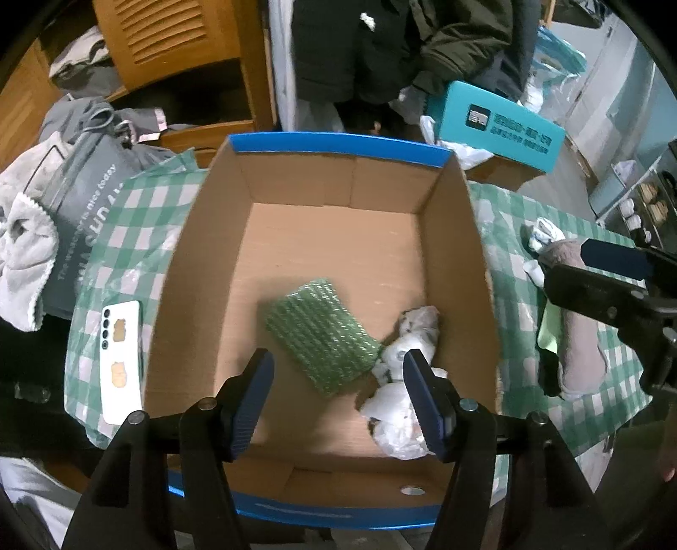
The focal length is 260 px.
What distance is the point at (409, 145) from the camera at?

207 millimetres

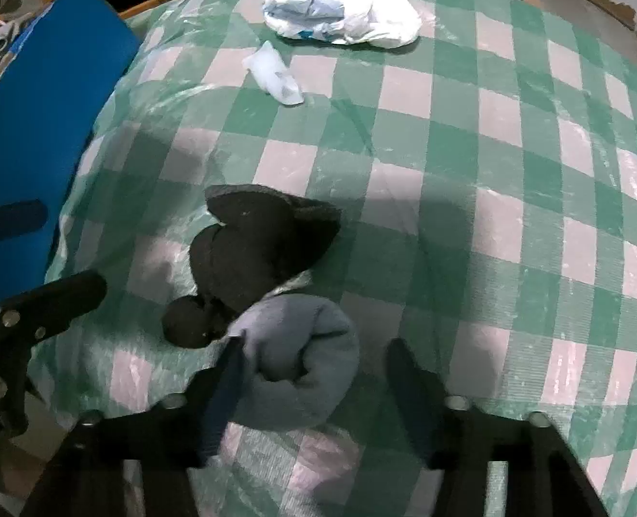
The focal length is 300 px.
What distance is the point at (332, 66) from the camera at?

153 millimetres

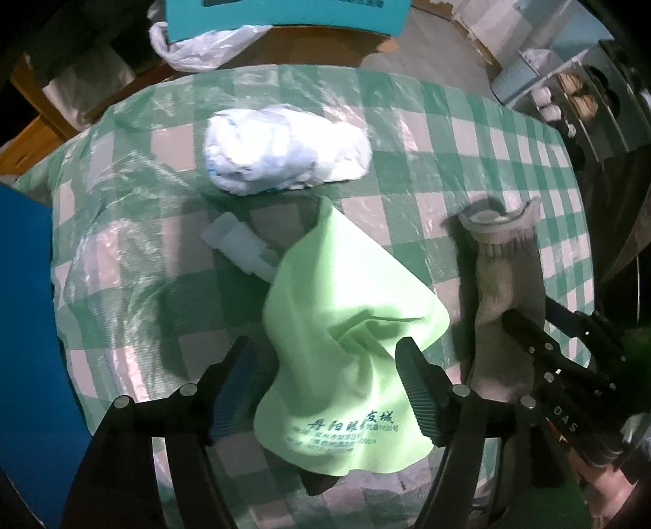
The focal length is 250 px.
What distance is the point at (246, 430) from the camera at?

127 millimetres

